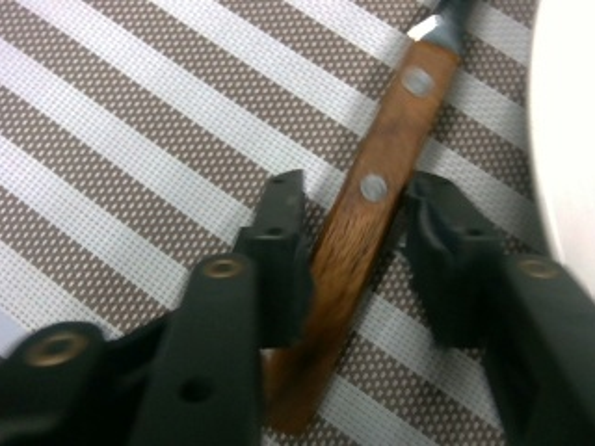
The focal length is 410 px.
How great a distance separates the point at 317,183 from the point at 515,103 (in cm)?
6.2

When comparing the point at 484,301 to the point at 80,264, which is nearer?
the point at 484,301

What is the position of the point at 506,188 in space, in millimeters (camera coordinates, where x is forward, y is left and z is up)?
(107, -58, 10)

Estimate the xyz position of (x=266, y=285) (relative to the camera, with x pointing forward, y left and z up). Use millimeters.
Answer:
(79, 6, -12)

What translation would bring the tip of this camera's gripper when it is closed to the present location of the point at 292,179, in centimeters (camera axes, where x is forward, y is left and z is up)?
(-0.5, 1.5, 0.6)

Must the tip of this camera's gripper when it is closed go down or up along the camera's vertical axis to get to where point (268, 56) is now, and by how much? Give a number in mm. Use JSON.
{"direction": "up", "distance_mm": 44}

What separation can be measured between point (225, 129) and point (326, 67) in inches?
1.35

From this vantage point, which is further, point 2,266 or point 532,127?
point 2,266

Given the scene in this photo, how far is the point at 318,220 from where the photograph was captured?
0.10 meters

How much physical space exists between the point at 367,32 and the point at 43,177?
4.00 inches

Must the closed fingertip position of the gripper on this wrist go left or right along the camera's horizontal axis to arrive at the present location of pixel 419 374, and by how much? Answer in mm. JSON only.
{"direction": "right", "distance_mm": 18}

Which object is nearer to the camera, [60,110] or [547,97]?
[547,97]

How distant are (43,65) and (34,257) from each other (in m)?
0.06

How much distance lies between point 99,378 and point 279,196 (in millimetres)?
49

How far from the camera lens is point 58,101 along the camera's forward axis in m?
0.12

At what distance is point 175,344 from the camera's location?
57mm

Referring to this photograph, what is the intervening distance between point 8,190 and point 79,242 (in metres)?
0.03

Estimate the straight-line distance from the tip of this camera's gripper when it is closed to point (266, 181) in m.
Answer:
0.02

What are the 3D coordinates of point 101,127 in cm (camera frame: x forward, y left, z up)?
(12.0, 5.6, 2.7)

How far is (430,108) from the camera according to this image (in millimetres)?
97

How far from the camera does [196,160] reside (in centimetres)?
11.6

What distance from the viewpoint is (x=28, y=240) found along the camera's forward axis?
11.6cm

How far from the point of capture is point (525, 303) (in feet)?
0.20

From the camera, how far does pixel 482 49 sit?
115mm

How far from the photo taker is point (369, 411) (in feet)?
0.33
